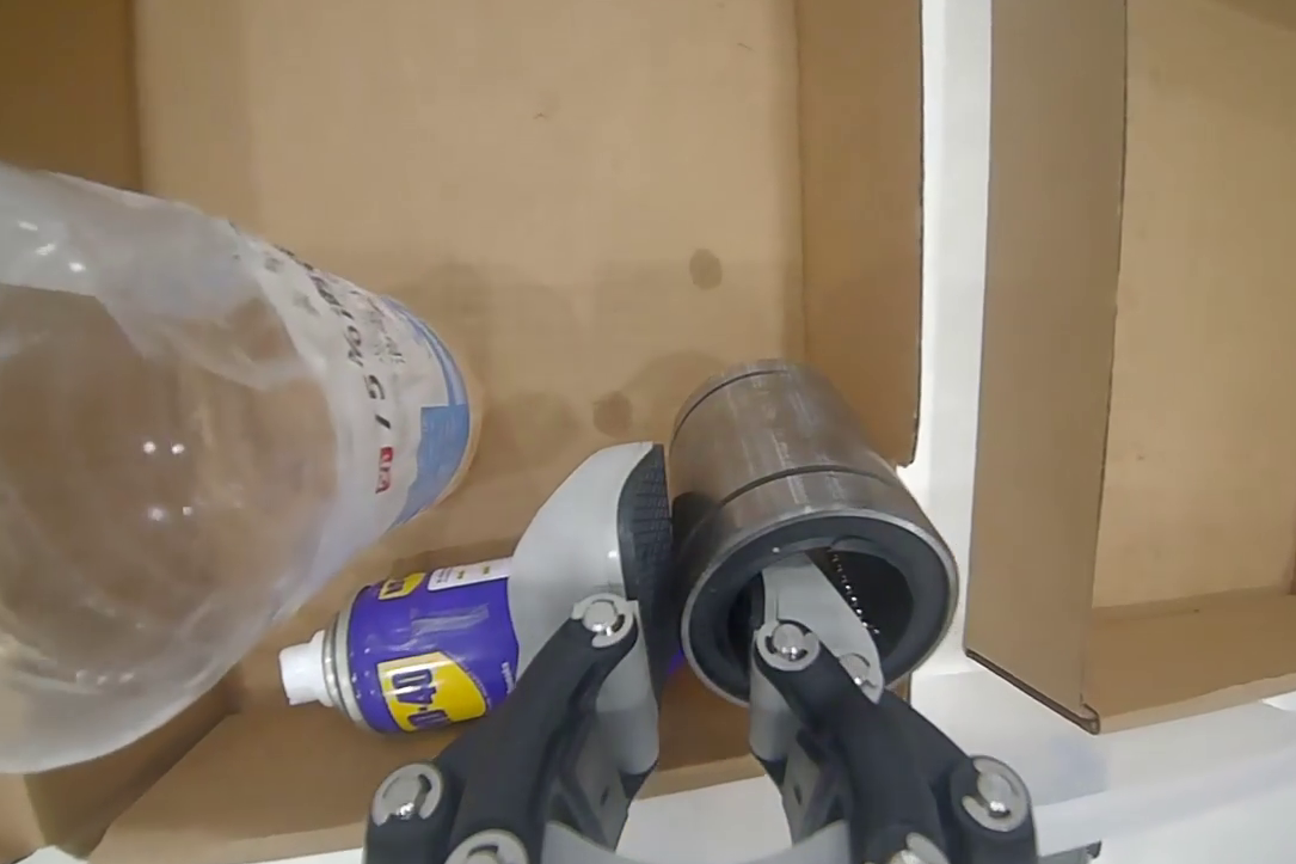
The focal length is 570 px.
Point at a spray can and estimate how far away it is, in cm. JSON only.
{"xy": [423, 650], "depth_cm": 14.9}
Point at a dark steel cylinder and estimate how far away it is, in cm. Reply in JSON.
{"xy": [773, 466], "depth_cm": 11.6}
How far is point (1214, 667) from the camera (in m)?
0.20
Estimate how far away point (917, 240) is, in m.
0.14
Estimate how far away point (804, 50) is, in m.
0.18
